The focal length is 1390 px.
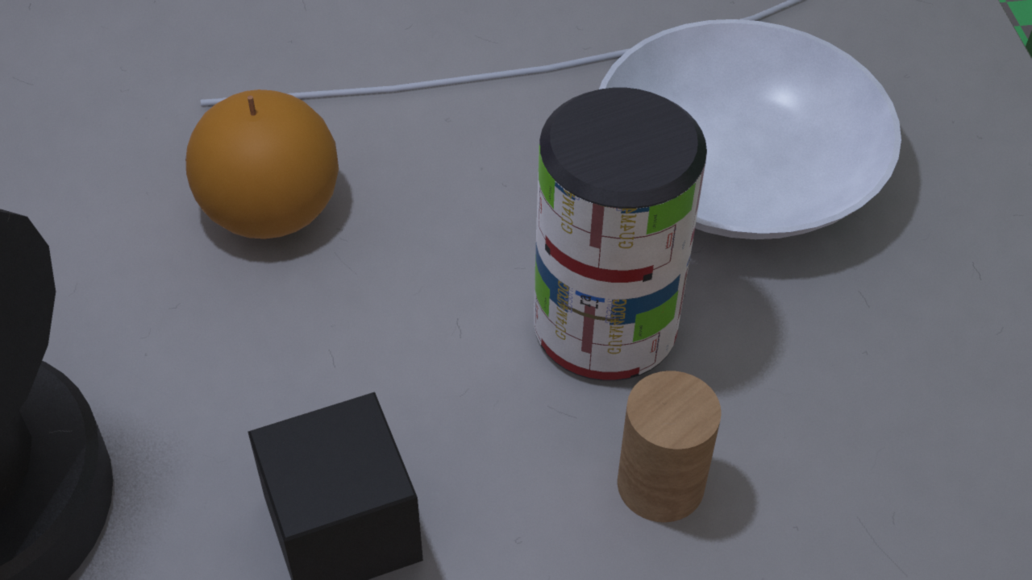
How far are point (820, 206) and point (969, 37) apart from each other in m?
0.17

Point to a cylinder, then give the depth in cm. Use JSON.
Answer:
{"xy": [667, 445], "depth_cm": 53.2}

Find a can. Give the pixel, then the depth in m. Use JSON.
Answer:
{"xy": [614, 229], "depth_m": 0.537}

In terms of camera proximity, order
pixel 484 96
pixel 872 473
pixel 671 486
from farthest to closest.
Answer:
pixel 484 96 → pixel 872 473 → pixel 671 486

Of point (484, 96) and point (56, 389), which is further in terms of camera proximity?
point (484, 96)

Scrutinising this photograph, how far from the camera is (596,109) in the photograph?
1.817 feet

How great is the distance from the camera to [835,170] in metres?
0.69

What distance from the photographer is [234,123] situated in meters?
0.63

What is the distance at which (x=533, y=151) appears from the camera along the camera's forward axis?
27.94 inches

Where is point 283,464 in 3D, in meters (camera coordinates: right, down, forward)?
(-0.089, 0.067, 0.530)

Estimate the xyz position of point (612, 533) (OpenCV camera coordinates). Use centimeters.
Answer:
(4.0, 10.0, 57.1)

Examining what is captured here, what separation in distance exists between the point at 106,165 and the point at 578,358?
26.9 cm

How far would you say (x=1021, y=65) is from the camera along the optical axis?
755 millimetres

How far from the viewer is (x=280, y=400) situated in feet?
2.00

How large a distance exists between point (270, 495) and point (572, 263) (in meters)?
0.15

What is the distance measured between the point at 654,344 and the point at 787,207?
12.5cm

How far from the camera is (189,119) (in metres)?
0.72

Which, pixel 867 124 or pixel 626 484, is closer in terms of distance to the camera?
pixel 626 484

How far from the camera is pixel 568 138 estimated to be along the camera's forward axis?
1.782 feet
